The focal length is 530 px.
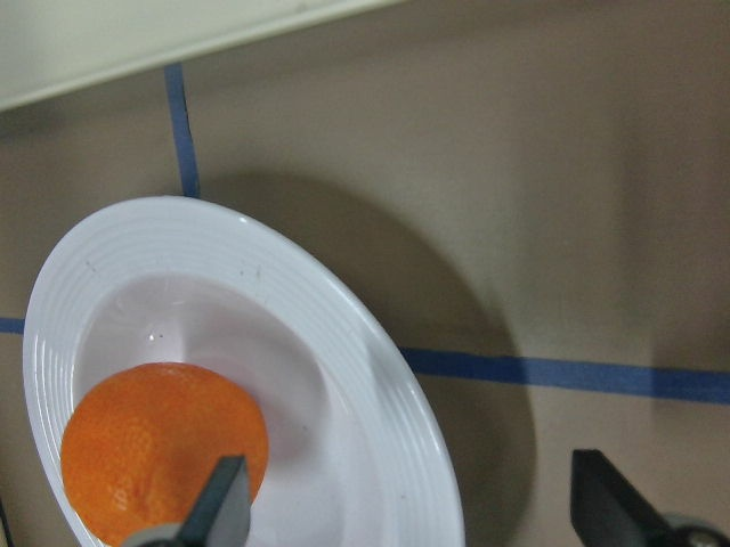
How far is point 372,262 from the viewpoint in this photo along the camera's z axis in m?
0.19

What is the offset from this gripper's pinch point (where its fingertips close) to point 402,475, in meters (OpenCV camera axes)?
(0.000, 0.010, 0.018)

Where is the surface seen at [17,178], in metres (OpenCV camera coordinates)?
(-0.186, -0.051, 0.280)

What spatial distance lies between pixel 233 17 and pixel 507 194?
11.9cm

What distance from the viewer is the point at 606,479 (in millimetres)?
127

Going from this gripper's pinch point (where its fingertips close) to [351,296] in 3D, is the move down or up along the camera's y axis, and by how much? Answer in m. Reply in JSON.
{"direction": "up", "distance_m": 0.050}

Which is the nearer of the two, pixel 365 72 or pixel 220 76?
pixel 365 72

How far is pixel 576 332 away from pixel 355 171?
0.301ft

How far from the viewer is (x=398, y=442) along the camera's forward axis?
6.84 inches

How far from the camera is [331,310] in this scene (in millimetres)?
169

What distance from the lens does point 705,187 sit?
0.14m

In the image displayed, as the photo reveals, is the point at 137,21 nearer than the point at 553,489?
No

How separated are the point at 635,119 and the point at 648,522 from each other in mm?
103

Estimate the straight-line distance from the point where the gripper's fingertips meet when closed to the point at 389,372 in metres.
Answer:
0.03

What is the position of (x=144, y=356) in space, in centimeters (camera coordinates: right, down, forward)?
(-10.3, 3.8, 24.4)

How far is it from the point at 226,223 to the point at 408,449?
0.10 meters

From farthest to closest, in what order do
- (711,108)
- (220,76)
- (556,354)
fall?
(220,76) → (556,354) → (711,108)

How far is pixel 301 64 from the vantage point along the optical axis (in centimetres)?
18.8

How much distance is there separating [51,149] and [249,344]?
0.482 ft

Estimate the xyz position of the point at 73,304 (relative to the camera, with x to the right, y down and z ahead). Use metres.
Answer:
(-0.129, 0.014, 0.233)

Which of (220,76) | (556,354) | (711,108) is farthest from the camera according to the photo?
(220,76)

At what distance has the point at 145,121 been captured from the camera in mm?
229

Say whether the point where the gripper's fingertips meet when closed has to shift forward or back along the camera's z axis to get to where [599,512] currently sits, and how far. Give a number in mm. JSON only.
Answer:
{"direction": "back", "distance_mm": 32}

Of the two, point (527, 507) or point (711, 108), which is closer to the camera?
point (711, 108)

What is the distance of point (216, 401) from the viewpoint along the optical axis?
0.679 feet

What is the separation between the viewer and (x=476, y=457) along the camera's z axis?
195mm

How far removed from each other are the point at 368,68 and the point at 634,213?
0.10 m
